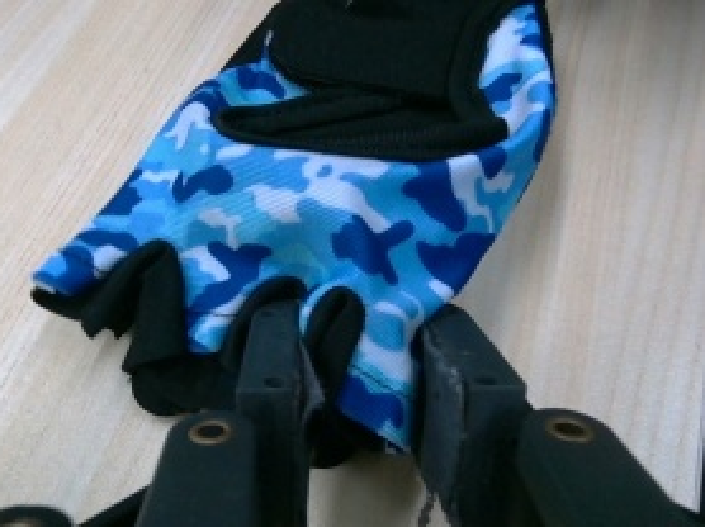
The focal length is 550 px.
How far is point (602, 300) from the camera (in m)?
0.115
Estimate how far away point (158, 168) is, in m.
0.101
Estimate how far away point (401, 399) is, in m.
0.084
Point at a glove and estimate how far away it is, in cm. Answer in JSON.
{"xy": [320, 191], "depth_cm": 8.5}
